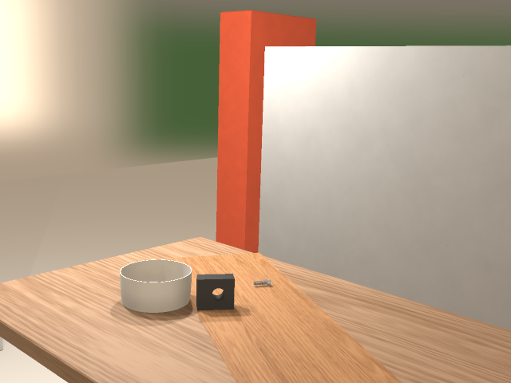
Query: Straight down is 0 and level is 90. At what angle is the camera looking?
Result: 79°
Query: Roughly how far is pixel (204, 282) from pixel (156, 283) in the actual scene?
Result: 7.8 centimetres
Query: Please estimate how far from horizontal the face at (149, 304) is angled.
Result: 85°
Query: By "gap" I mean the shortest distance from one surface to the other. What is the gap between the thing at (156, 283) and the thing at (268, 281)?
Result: 12.9 centimetres
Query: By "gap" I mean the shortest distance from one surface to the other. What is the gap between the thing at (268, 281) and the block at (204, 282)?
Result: 9.6 centimetres
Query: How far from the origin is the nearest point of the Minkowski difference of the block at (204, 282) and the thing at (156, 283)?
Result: 1.2 centimetres
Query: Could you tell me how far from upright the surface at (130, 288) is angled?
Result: 1°
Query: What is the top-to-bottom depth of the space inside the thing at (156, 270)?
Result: 4.6 centimetres
